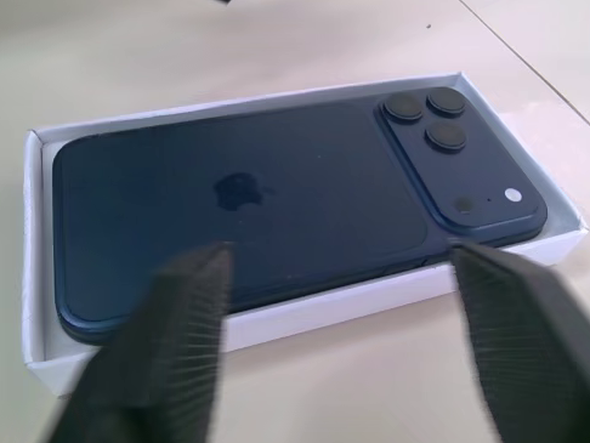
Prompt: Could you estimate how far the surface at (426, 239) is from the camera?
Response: 6.1 inches.

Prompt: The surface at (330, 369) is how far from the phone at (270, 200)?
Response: 2.3 inches.

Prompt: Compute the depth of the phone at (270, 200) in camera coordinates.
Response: 6.4 inches.

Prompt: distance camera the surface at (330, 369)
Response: 5.6 inches.

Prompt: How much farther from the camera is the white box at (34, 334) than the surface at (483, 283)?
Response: 1.7 inches.

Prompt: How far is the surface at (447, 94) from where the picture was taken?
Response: 7.6 inches.

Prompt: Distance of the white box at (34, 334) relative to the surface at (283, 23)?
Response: 8.0 inches.

